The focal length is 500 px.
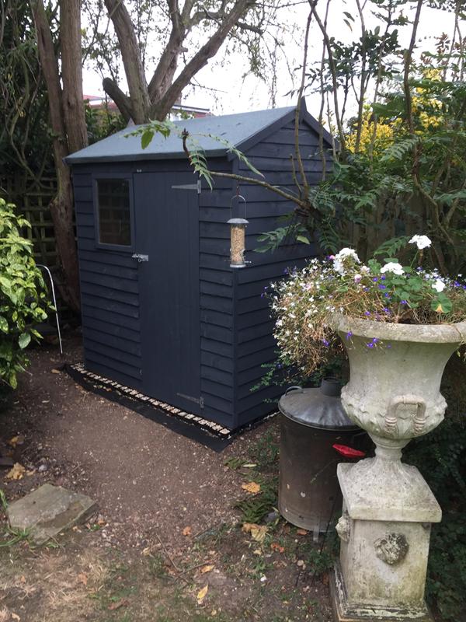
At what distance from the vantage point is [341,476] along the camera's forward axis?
2273mm

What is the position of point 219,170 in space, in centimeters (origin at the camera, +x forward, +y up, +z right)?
(351, 99, -10)

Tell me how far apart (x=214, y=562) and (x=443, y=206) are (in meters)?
2.49

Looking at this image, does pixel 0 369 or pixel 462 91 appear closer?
pixel 462 91

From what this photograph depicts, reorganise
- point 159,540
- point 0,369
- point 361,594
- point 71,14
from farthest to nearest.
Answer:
point 71,14, point 0,369, point 159,540, point 361,594

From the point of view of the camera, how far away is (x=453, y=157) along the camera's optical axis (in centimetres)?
275

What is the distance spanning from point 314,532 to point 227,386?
1349 mm

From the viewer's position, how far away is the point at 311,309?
2.15 metres

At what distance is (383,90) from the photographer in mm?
3512

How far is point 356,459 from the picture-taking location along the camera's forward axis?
2.63 meters

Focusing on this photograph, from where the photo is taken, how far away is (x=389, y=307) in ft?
6.52

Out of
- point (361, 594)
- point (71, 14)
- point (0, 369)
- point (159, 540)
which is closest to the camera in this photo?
point (361, 594)

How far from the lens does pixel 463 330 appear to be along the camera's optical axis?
1840 mm

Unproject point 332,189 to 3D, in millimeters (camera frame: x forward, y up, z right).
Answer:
(3299, 804, 660)

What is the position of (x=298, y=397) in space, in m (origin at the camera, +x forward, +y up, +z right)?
(2.85, -0.49, 0.37)

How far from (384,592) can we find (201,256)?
8.11 ft

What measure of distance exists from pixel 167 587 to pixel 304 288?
163 cm

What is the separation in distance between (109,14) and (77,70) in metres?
1.38

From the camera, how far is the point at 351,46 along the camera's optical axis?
317 centimetres

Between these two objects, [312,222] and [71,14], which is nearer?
[312,222]

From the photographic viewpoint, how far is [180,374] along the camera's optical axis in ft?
13.6

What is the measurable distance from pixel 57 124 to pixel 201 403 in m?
3.65
